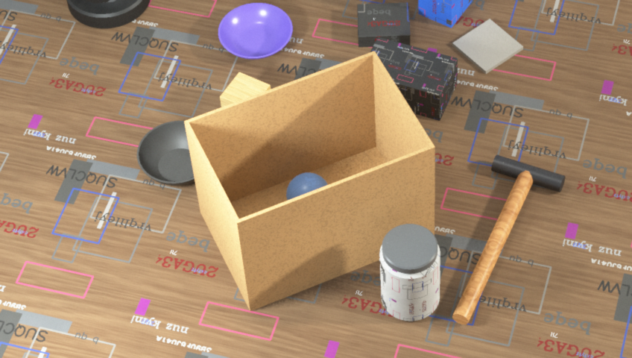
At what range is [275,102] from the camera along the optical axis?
2.48 metres

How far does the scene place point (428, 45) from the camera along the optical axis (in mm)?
2787

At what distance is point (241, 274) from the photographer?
96.33 inches

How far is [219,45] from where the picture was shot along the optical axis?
2.81m

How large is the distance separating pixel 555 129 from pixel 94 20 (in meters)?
0.78

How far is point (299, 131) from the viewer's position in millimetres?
2552

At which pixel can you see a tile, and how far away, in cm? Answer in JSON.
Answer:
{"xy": [487, 46], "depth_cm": 277.0}

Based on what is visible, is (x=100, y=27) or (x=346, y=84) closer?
(x=346, y=84)

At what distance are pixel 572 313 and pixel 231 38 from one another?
75.0 cm

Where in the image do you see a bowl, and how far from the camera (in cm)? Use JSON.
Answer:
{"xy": [166, 154], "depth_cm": 267.1}

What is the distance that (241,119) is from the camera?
8.113 feet

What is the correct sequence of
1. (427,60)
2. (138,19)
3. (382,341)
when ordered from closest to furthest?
(382,341) → (427,60) → (138,19)

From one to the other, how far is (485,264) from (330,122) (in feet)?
1.04

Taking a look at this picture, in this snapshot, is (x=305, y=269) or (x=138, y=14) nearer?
(x=305, y=269)

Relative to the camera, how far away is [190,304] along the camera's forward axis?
250.3cm

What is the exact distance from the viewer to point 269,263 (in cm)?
242.0

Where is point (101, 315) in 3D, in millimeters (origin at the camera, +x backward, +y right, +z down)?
(-2499, -315, 201)

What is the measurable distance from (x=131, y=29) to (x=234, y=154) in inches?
16.77

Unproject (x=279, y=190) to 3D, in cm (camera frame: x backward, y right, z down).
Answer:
(-261.8, -5.6, 1.8)
